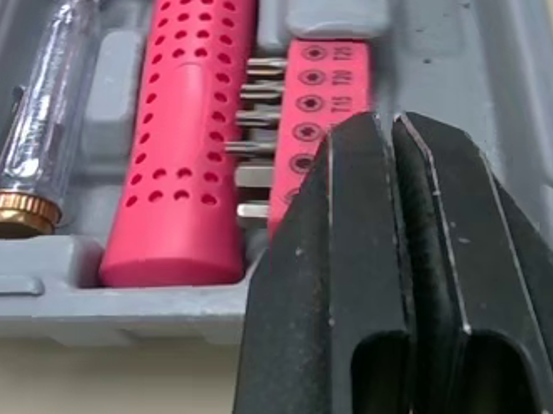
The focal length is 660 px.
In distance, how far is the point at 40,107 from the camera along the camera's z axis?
0.445ft

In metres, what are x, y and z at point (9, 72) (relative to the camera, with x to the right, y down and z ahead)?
(-0.054, -0.028, 0.140)

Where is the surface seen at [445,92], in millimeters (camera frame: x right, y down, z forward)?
(36, -24, 135)

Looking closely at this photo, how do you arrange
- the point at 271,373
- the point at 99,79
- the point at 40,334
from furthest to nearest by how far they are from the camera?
the point at 99,79 > the point at 40,334 > the point at 271,373

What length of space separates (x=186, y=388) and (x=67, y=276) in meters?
0.027

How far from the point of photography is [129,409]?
4.46 inches

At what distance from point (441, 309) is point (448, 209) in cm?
1.1

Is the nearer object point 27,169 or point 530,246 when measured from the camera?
point 530,246

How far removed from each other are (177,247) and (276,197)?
1.8cm

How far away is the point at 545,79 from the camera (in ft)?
0.388

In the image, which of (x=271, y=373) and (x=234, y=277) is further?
(x=234, y=277)

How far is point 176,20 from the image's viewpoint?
13.6 centimetres

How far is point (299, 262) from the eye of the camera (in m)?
0.066

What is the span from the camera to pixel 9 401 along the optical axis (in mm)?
116

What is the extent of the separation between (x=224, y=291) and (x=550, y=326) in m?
0.058

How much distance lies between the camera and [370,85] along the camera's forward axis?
0.127m

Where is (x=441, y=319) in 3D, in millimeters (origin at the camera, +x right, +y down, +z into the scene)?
(15, 10, 60)

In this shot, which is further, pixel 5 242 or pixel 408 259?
pixel 5 242

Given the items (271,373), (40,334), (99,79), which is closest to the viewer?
(271,373)

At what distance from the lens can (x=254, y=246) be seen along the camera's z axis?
0.120 m

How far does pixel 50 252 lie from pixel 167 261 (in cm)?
2.0

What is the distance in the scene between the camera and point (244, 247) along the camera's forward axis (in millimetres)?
119
